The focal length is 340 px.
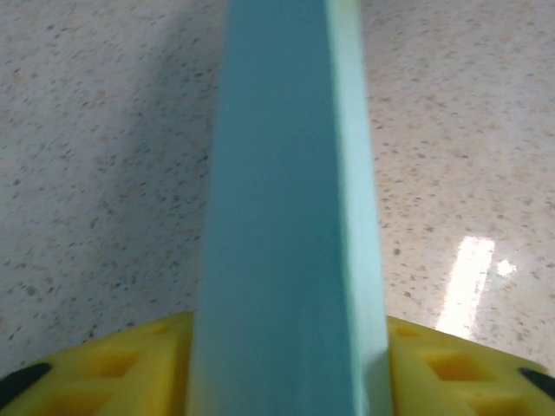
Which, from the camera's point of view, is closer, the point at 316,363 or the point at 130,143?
the point at 316,363

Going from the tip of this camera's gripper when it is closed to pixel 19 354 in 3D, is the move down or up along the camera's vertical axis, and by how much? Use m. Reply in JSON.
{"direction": "down", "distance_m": 0.037}

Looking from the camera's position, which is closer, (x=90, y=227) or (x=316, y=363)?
(x=316, y=363)

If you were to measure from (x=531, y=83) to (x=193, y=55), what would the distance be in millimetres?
226

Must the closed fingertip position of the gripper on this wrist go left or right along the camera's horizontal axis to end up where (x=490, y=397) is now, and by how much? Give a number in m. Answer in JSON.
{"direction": "right", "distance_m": 0.035}

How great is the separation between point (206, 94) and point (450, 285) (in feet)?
0.591

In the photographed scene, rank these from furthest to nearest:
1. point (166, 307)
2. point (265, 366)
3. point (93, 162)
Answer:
point (93, 162), point (166, 307), point (265, 366)

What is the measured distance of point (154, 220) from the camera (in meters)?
0.184

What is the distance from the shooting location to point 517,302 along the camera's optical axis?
17.9cm

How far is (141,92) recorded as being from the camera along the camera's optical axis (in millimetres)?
209

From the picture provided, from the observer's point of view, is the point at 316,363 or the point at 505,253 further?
the point at 505,253

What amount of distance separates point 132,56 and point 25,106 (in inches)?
2.77

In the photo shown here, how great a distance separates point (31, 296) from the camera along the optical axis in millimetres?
169

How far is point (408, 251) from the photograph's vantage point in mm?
185

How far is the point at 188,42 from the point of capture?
223 millimetres

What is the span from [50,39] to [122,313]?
0.184 metres

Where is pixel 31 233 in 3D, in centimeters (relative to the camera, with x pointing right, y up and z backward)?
(-13.2, -1.4, -17.9)

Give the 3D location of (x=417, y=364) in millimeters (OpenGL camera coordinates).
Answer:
(27, -30, -65)

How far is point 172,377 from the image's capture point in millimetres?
73

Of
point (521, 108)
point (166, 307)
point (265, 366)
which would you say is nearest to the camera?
point (265, 366)

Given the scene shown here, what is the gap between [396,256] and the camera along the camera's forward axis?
18.4cm

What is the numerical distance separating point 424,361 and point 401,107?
0.598 feet

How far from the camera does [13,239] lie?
17.8 cm

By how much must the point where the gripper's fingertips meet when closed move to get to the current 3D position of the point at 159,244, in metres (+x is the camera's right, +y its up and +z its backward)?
(-0.064, 0.014, -0.087)

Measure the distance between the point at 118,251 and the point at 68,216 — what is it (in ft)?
0.116

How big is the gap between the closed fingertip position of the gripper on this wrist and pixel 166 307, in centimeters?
9.8

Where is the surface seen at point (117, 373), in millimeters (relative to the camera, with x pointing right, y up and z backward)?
(-34, -36, -72)
